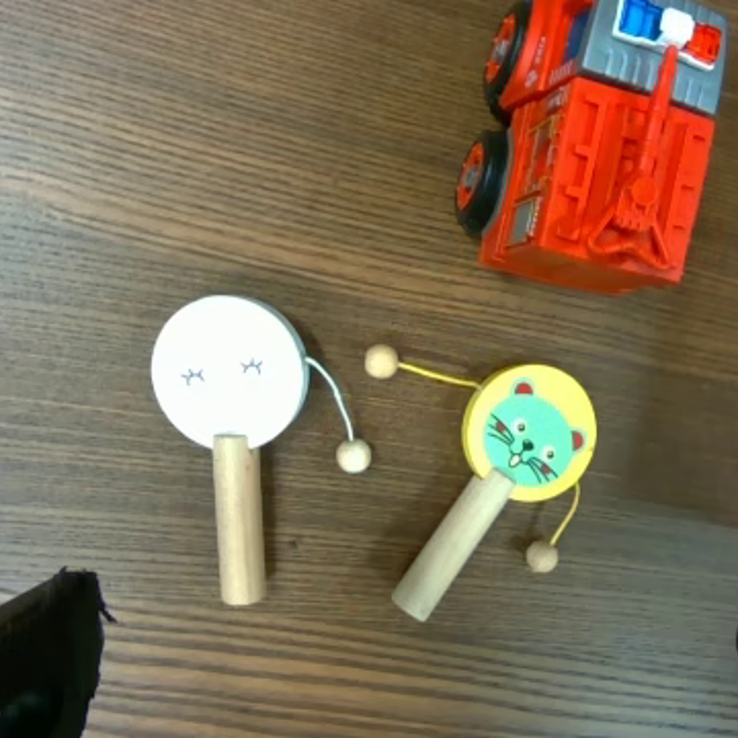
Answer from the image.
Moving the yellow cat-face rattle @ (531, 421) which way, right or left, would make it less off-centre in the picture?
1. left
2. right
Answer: 1
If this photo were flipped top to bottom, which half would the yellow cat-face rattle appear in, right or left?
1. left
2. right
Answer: 2
